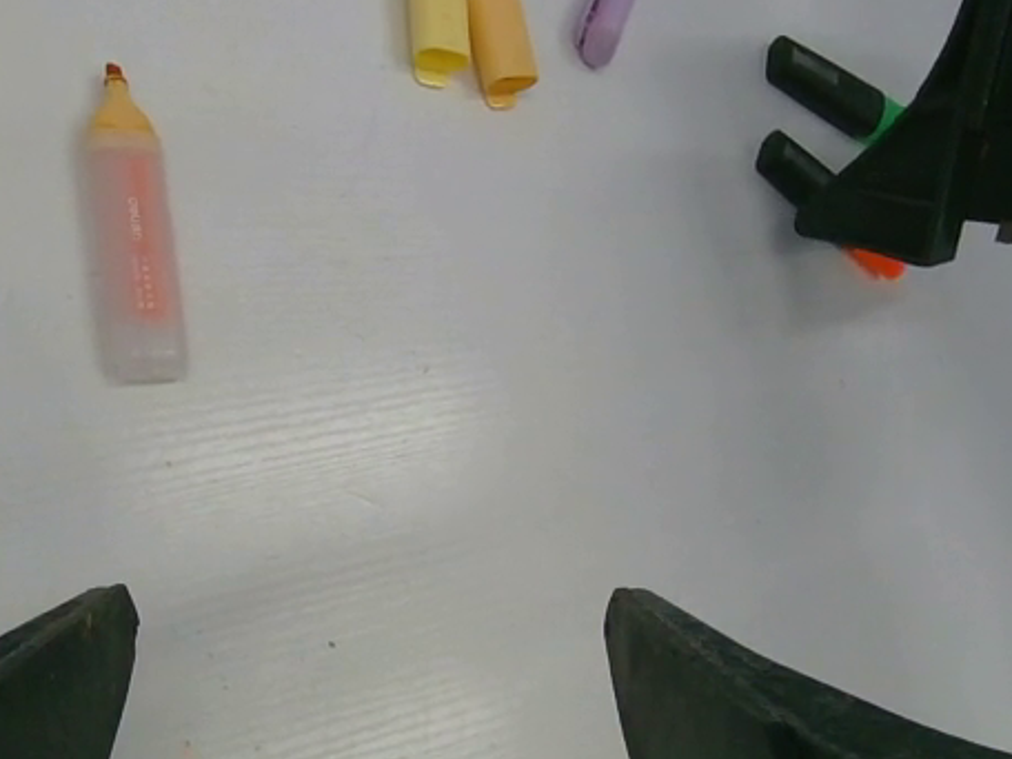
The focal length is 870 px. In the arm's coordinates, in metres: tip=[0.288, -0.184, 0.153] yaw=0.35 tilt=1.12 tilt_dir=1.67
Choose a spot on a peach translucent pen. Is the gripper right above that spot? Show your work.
Peach translucent pen: pixel (134, 240)
Spot straight below the gripper: (178, 629)
Offset right in the picture ≈ -0.023 m
Offset up in the picture ≈ 0.119 m
Picture right, in the arm's axes = (cos(yaw), sin(yaw)) = (cos(0.35), sin(0.35)) = (0.939, 0.343)
Picture up, in the arm's axes = (-sin(yaw), cos(yaw)) = (-0.343, 0.939)
Move = offset right × picture right + offset up × picture up = -0.023 × (0.939, 0.343) + 0.119 × (-0.343, 0.939) = (-0.062, 0.104) m
Goal = tip + move = (0.288, -0.184) + (-0.062, 0.104) = (0.226, -0.080) m
Length of the move = √((-0.062)² + 0.104²) = 0.121 m
Lined up (within 0.02 m)? 0.121 ≥ 0.02, so no
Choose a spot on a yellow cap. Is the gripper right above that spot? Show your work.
Yellow cap: pixel (509, 74)
Spot straight below the gripper: (178, 629)
Offset right in the picture ≈ 0.117 m
Offset up in the picture ≈ 0.217 m
Picture right, in the arm's axes = (cos(yaw), sin(yaw)) = (cos(0.35), sin(0.35)) = (0.939, 0.343)
Picture up, in the arm's axes = (-sin(yaw), cos(yaw)) = (-0.343, 0.939)
Move = offset right × picture right + offset up × picture up = 0.117 × (0.939, 0.343) + 0.217 × (-0.343, 0.939) = (0.035, 0.244) m
Goal = tip + move = (0.288, -0.184) + (0.035, 0.244) = (0.323, 0.060) m
Length of the move = √(0.035² + 0.244²) = 0.246 m
Lined up (within 0.02 m)? 0.246 ≥ 0.02, so no
